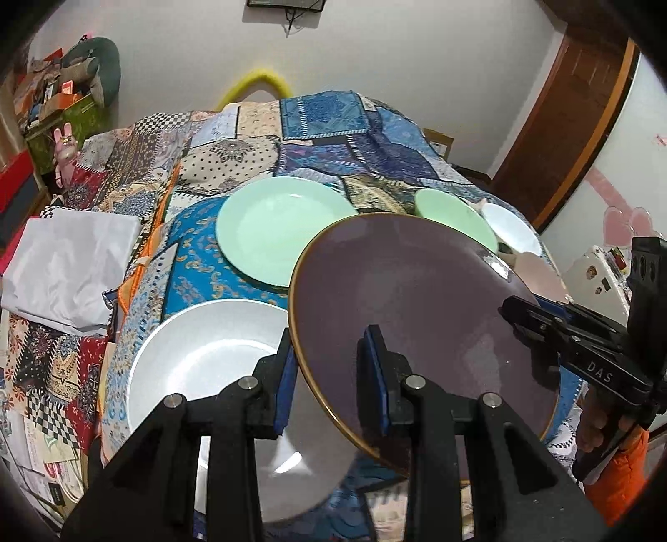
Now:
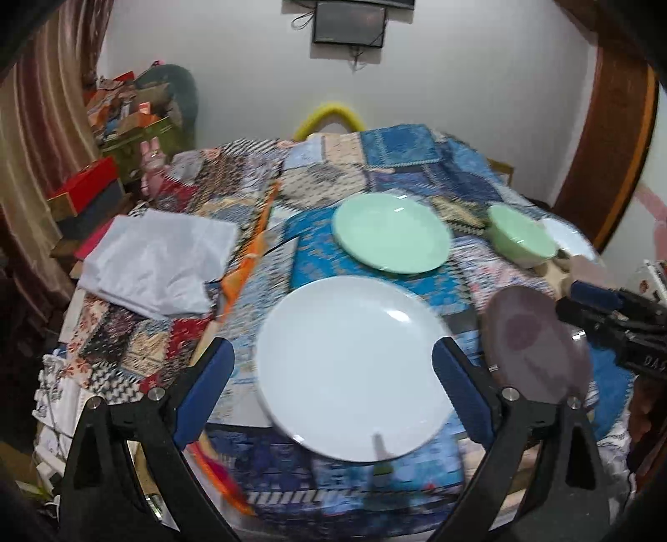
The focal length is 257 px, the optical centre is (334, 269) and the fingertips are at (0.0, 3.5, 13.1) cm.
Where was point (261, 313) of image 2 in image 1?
[139, 345]
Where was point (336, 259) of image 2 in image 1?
[218, 270]
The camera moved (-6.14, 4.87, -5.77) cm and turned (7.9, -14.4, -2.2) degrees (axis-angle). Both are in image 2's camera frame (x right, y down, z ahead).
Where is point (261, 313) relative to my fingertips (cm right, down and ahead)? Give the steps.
Same point in image 1: (139, 345)
Lens distortion: too large to triangulate
Depth: about 28.4 cm
Right of the camera: about -8.4 cm
Down from the camera: about 5.0 cm
Offset = (right, down, depth) - fingertips = (-8.4, 5.0, 28.4) - (0.0, 3.5, 13.1) = (-8.4, 1.5, 15.3) cm
Between the fingers? no
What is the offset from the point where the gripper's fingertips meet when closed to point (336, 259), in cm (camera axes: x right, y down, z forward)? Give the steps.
Same point in image 1: (218, 270)
Lens distortion: too large to triangulate
Depth: about 32.7 cm
Right of the camera = (x - centre x) * depth / focal length = (336 - 334) * 32.7 / 257 = 0.3 cm
Down from the camera = (y - centre y) * depth / focal length = (259 - 269) * 32.7 / 257 = -1.3 cm
Offset = (right, down, depth) - fingertips = (0.3, -1.3, 32.7) - (0.0, 3.5, 13.1) = (0.3, -4.8, 19.6) cm
Between the fingers? no
